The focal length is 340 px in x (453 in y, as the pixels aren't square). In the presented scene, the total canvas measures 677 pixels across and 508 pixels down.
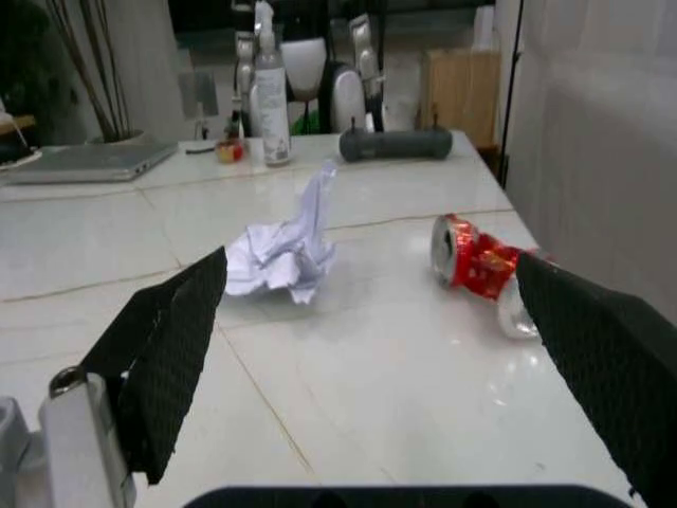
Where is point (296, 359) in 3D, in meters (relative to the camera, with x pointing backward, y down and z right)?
(-0.291, 0.066, -0.034)

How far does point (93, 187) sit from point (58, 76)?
8.742ft

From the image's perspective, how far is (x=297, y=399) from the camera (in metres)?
0.260

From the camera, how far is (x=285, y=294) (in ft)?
1.194

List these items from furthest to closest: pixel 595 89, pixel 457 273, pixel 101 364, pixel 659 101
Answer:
pixel 595 89 → pixel 659 101 → pixel 457 273 → pixel 101 364

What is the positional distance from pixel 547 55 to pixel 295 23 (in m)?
1.172

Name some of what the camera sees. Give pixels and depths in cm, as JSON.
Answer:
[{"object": "crumpled tissue", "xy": [281, 255], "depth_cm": 35.2}]

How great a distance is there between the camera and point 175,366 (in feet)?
0.282

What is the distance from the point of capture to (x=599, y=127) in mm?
1116

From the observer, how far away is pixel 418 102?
225.2 centimetres

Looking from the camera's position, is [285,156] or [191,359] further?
[285,156]

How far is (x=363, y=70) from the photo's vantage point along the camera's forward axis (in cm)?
96.0

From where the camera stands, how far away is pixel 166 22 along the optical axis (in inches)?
92.13

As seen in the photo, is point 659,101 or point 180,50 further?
point 180,50

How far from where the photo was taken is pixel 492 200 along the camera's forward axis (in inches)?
19.70

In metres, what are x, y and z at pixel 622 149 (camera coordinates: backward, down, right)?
(-1.010, -0.235, 0.850)

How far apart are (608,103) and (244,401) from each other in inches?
51.20

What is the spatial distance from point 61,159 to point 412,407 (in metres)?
0.905
